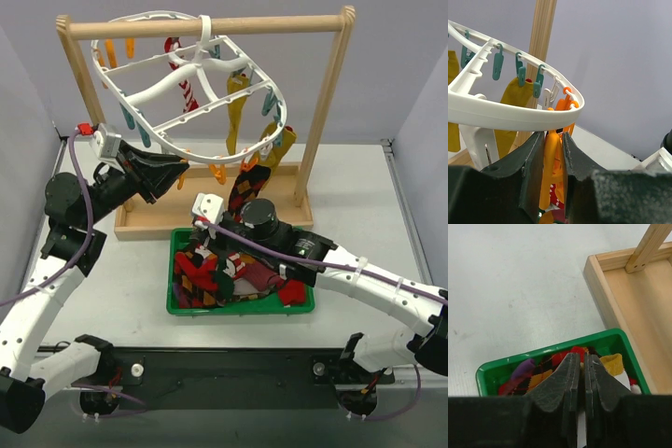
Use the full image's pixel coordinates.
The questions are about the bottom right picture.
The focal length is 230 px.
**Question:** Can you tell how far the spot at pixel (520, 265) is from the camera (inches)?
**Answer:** 19.1 in

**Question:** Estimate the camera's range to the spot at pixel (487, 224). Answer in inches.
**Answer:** 20.3 in

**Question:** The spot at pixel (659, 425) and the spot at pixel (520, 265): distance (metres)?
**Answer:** 0.492 m

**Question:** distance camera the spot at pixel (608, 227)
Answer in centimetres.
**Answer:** 55.5 cm

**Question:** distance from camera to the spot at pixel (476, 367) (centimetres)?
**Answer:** 40.3 cm

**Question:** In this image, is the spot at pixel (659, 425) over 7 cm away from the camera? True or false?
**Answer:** False

